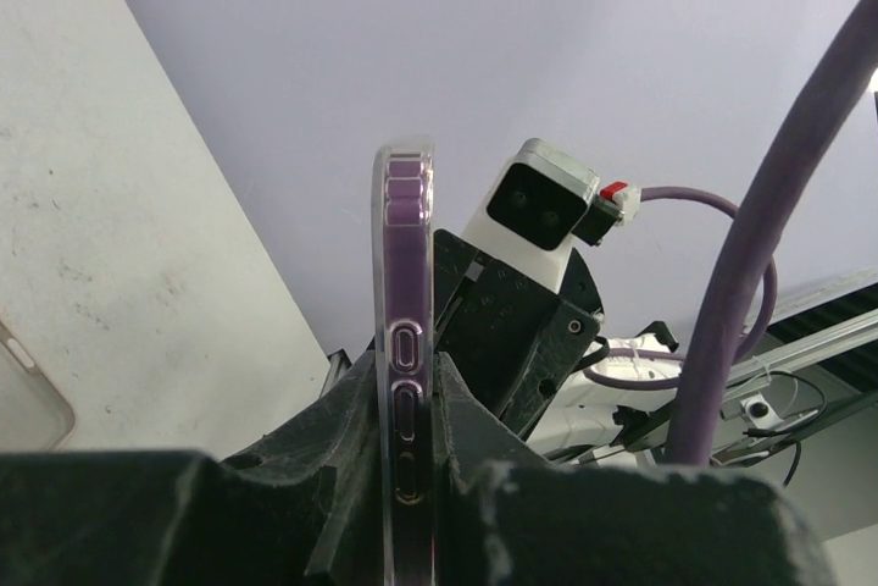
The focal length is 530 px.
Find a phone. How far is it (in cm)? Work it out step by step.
Position in the image: (401, 170)
Edges: (377, 361), (431, 361)
Apparent size = 431 - 377 = 54 px
True size: about 1.0 cm
Depth = focal length * true size / apparent size = 530 * 1.0 / 54 = 9.8 cm
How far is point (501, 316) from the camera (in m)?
0.246
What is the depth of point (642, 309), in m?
0.885
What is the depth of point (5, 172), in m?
0.347
